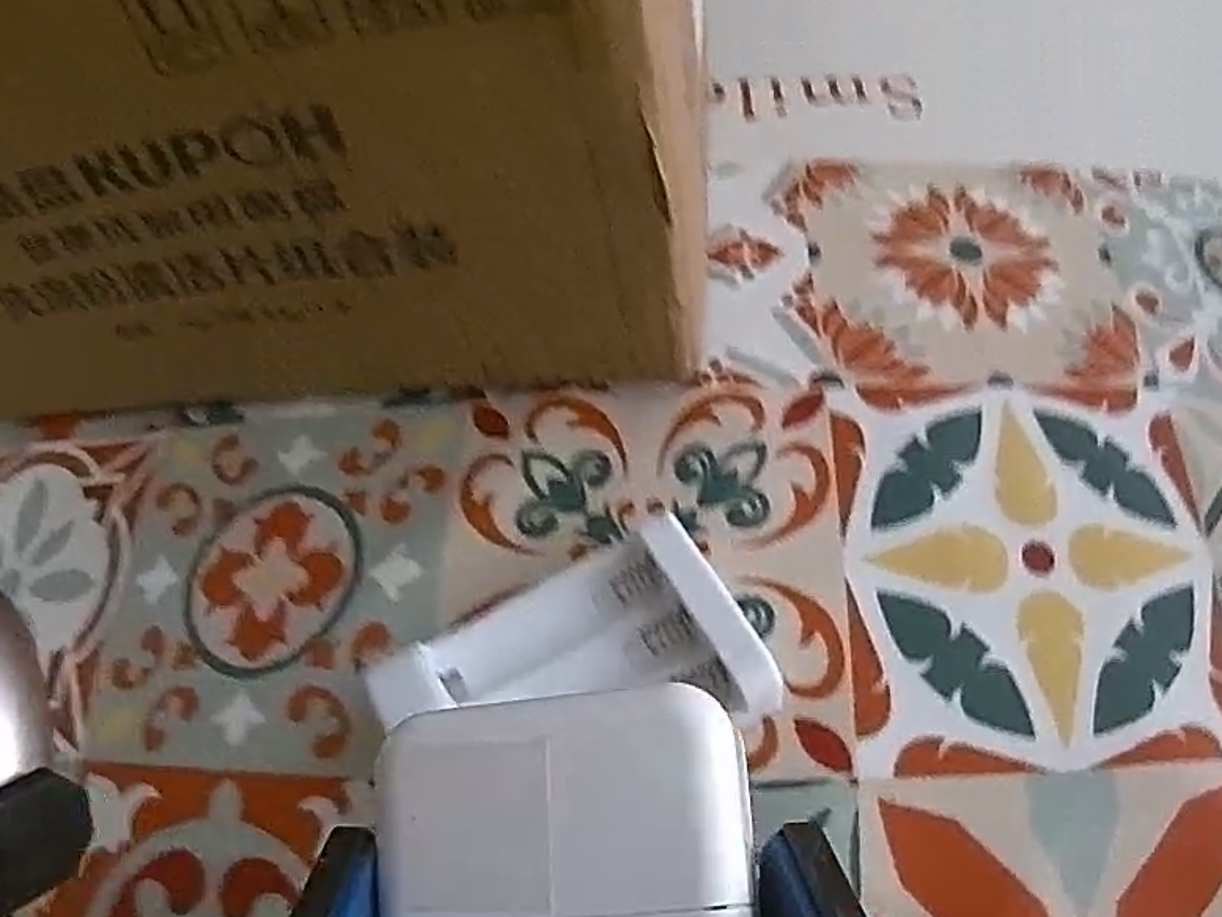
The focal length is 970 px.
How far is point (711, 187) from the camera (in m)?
0.273
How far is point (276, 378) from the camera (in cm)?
24.5
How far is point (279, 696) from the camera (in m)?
0.219
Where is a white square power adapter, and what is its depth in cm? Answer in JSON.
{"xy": [570, 884], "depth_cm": 10.3}
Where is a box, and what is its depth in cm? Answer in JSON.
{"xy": [299, 68], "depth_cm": 15.4}
